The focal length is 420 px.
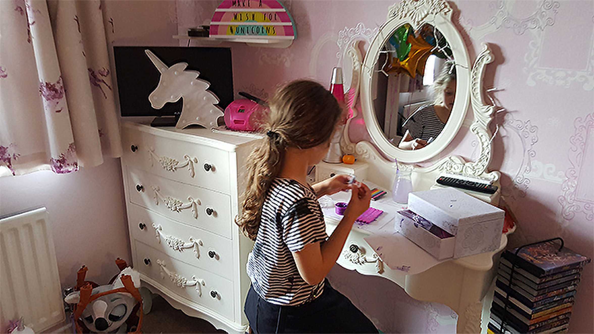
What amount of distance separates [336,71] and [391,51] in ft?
0.72

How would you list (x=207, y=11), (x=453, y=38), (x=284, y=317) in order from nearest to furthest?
(x=284, y=317) < (x=453, y=38) < (x=207, y=11)

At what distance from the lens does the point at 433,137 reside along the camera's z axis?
1.58 metres

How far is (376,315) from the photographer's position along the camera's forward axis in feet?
6.49

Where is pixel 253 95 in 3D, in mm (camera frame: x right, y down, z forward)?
(-211, -347, 2074)

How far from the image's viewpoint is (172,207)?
182 centimetres

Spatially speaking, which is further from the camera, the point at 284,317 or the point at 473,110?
the point at 473,110

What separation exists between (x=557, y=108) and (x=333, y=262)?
864 mm

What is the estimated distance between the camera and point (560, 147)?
1333mm

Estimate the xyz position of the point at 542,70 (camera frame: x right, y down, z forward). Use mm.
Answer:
(763, -299, 1320)

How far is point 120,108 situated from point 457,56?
1377 millimetres

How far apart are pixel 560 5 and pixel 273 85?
45.9 inches

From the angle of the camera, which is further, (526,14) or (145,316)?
(145,316)

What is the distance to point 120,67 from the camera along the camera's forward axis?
1.79m

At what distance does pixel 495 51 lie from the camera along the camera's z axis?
140 cm

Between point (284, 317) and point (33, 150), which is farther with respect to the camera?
point (33, 150)

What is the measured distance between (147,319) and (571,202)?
1.90m

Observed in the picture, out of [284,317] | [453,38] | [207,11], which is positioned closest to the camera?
[284,317]

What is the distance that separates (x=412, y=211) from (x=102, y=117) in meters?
1.35

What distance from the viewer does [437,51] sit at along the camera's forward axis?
1499 millimetres

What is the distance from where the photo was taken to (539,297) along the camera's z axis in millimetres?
1267

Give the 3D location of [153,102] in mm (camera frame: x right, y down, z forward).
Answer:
(-621, -280, 1835)

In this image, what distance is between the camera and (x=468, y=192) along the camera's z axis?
1.41 metres
